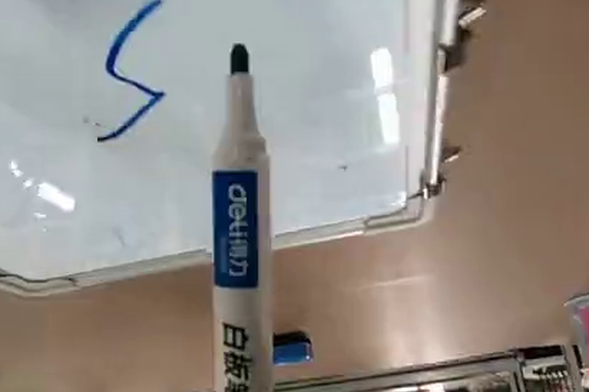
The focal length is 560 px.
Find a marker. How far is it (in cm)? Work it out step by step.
Location: (241, 304)
Opposite edges: (214, 313), (271, 312)
Apparent size = √((271 - 214)² + (313 - 312)²) = 57 px
Real size ≈ 1.4 cm
Depth = focal length × real size / apparent size = 560 × 1.4 / 57 = 13.8 cm
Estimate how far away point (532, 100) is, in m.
0.270
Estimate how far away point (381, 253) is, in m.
0.465
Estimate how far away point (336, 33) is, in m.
0.198
